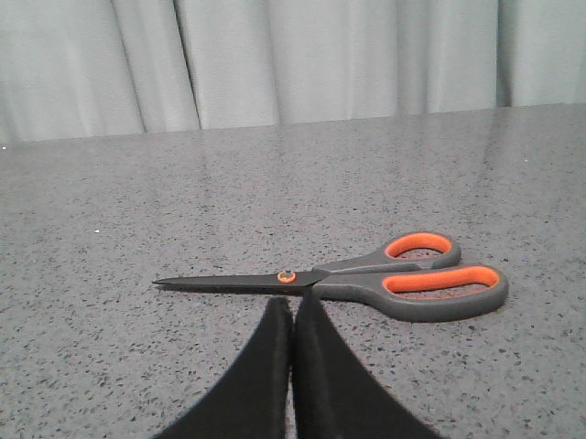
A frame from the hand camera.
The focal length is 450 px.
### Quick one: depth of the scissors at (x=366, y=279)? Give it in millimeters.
255 millimeters

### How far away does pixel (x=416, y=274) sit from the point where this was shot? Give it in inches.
10.1 inches

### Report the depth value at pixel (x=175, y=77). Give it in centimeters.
56.3 centimeters

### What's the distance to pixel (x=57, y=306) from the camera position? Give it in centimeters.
26.6 centimeters

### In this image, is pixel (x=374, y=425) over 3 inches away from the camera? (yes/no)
no

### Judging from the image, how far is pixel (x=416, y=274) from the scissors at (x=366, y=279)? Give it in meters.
0.029 meters

